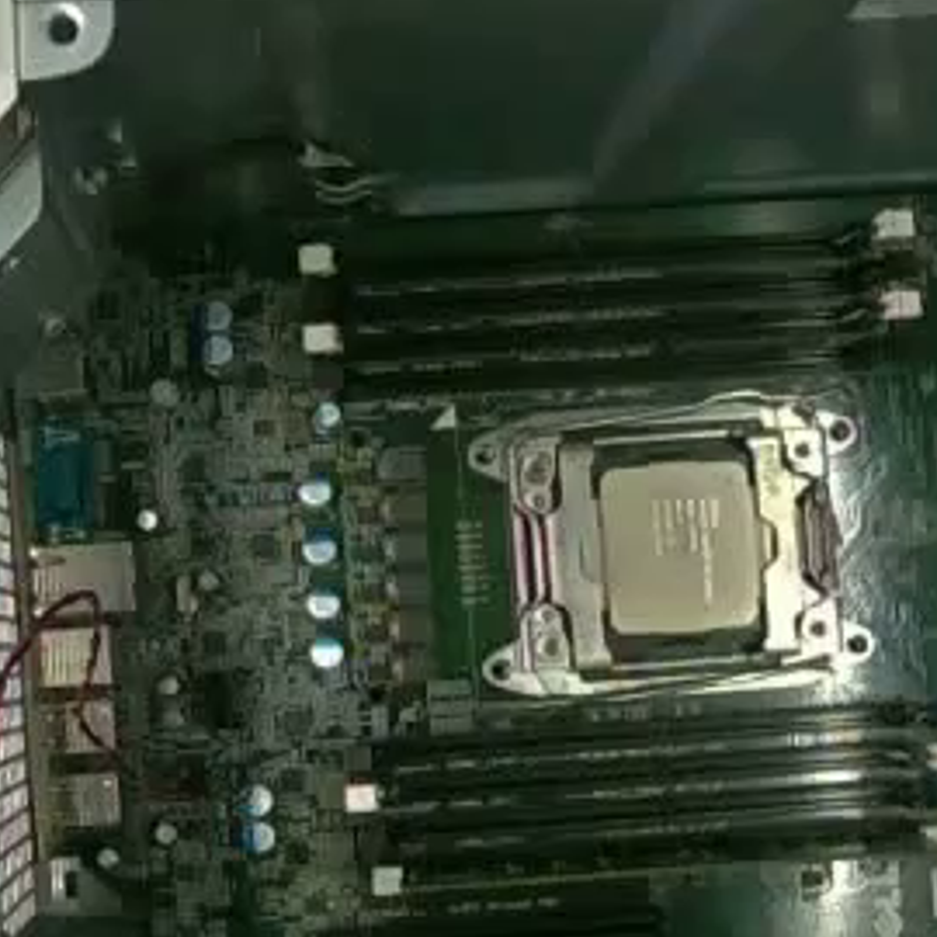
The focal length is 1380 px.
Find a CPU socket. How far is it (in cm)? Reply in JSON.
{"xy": [674, 556], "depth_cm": 35.2}
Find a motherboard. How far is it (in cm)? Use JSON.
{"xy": [619, 661], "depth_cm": 35.4}
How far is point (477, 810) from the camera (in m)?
0.35
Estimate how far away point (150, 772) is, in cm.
35.3
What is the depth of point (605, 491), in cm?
35.2
